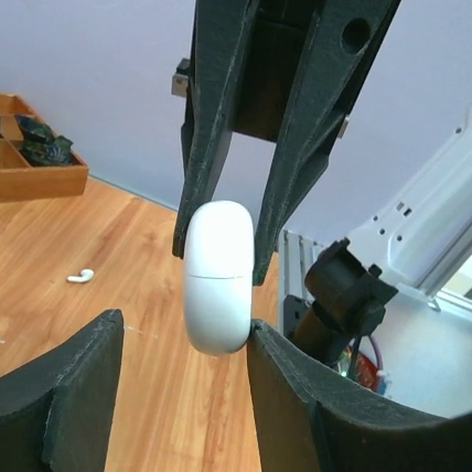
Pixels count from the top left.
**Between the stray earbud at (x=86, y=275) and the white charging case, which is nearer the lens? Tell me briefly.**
The white charging case is closest.

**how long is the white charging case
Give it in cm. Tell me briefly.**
Looks like 4.6 centimeters.

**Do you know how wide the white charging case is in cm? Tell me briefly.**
I'd put it at 1.9 centimeters.

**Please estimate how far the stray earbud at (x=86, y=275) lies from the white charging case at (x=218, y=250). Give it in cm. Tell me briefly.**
About 41.6 centimeters, straight-line.

